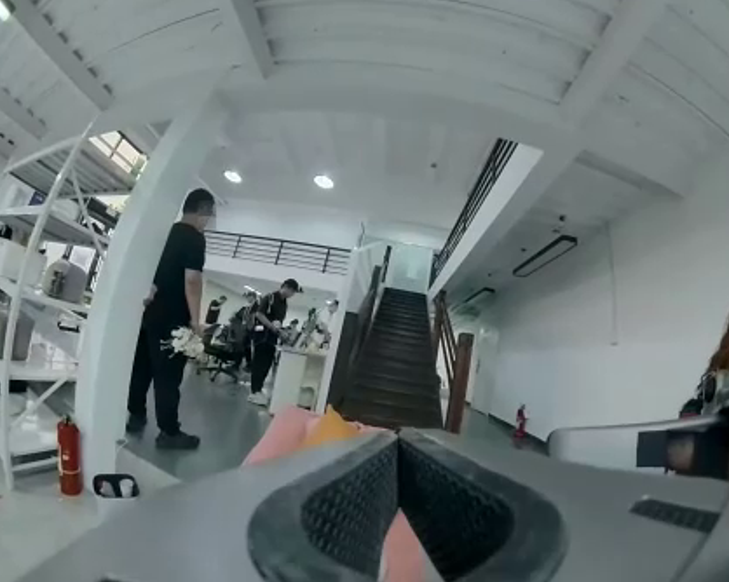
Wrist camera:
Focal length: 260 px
Camera distance of the spot at pixel (177, 410), in m? A rough figure will do. Leave out the unit.

1.5

the spot at pixel (592, 399) further than 1 m from cam
(Y/N)

Y

Camera-to-spot at pixel (581, 380) range, in m? A rough figure will do. Leave out the unit.

2.2

Judge whether the spot at pixel (517, 314) lies more than 10 m away from the camera. (Y/N)

N

